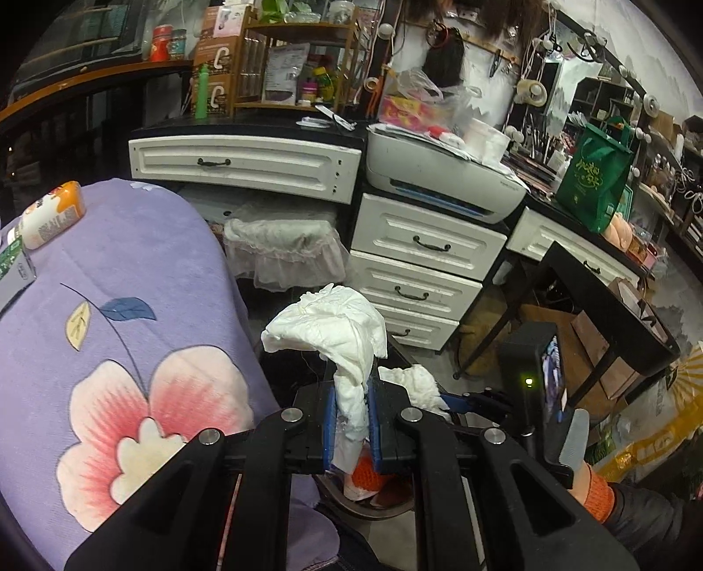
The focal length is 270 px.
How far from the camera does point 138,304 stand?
15.9cm

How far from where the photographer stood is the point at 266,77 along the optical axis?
0.623 m

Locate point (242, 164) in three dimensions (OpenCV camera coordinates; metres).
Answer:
(-0.292, -0.346, 0.616)

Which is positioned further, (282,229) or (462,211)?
(282,229)

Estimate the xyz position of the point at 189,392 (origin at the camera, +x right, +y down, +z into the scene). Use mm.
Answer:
(-94, 56, 127)

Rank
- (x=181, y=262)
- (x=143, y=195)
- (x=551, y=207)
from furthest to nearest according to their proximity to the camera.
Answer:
(x=551, y=207), (x=143, y=195), (x=181, y=262)

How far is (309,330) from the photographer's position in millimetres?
118

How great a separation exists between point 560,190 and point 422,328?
2.319 ft

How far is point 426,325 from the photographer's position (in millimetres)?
927

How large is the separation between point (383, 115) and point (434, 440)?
0.743 m

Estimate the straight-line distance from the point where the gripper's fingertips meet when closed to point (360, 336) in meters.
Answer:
0.023

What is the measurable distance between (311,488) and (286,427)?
19.6 cm

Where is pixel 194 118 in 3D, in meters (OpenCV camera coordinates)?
(-0.516, -0.575, 0.627)

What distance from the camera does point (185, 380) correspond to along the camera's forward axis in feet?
0.432

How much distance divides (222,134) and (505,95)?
39.25 inches

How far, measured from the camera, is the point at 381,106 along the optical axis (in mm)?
586

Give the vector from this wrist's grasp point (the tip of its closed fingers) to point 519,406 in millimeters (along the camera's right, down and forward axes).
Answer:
(106, 36, 5)

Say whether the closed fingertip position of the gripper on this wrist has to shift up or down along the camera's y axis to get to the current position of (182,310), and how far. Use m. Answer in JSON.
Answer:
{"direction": "up", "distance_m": 0.023}

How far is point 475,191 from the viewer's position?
57.1 centimetres

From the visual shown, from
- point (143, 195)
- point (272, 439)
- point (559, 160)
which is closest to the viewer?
point (272, 439)

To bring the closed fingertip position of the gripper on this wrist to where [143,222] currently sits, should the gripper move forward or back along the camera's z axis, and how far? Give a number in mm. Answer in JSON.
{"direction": "forward", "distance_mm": 102}

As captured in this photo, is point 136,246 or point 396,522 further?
point 396,522

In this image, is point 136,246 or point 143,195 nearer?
point 136,246

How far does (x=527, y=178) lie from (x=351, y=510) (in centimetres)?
95.1

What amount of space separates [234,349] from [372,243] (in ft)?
2.064

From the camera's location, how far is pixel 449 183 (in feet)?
1.868

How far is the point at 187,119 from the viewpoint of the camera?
62.9 centimetres
